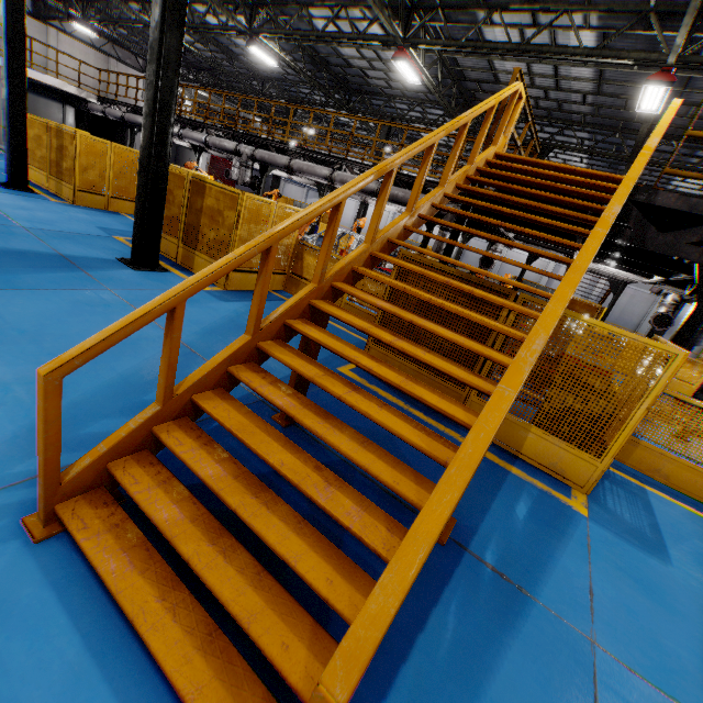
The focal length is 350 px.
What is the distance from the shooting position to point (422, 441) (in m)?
2.56

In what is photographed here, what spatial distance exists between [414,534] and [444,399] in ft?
5.37

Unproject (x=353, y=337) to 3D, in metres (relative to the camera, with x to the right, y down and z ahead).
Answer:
(0.04, -0.32, 8.09)

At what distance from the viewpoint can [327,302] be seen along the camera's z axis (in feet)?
12.3

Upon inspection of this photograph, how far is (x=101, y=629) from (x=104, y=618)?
57 millimetres

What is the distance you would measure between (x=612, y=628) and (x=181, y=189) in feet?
35.3

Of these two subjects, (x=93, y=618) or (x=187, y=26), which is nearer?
(x=93, y=618)

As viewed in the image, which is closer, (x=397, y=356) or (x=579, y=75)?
(x=397, y=356)

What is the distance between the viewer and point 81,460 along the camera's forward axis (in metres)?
2.42

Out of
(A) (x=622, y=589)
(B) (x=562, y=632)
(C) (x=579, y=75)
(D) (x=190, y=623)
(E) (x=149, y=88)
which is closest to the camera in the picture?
(D) (x=190, y=623)

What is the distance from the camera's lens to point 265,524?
223 centimetres

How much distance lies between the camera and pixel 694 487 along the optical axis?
19.2 ft

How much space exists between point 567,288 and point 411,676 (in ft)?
8.76

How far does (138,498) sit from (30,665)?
857 mm

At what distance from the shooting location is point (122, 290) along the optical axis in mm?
6469

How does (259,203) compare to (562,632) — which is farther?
(259,203)

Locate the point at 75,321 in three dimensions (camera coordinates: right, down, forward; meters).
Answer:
(-3.90, -0.43, 4.96)

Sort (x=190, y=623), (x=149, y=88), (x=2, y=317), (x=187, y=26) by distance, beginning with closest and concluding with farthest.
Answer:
(x=190, y=623), (x=2, y=317), (x=149, y=88), (x=187, y=26)

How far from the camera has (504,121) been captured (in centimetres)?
579

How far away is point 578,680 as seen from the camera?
8.37 ft

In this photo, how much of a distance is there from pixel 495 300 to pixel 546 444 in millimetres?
2860

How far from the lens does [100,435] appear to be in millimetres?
3246

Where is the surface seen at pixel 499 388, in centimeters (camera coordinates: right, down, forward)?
(74, 18, 176)
